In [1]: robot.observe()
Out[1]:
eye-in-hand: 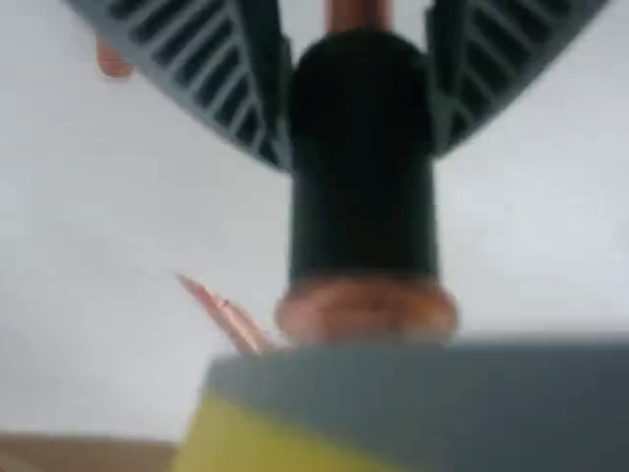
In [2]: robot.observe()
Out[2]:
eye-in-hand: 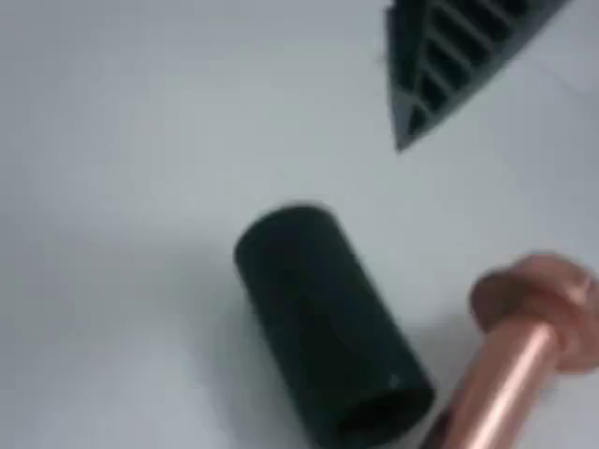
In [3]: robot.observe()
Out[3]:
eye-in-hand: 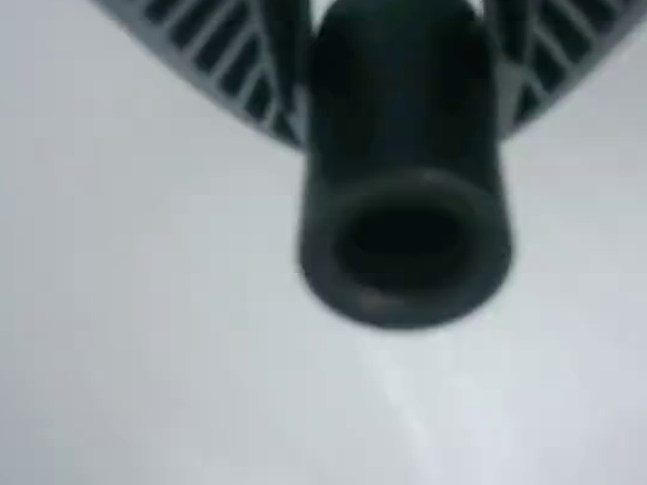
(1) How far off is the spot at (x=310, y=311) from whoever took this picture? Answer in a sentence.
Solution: It's roughly 26.1 cm from the lens.
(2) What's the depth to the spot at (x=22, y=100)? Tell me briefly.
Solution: Approximately 23.2 cm.
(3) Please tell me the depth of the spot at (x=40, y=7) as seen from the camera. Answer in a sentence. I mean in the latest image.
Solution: The camera is 22.0 cm from the spot at (x=40, y=7).
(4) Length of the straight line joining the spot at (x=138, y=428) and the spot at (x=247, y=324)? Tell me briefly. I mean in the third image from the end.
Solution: About 7.7 cm.
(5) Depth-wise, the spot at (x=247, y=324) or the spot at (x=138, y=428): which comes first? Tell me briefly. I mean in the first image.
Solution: Looks like the spot at (x=138, y=428).
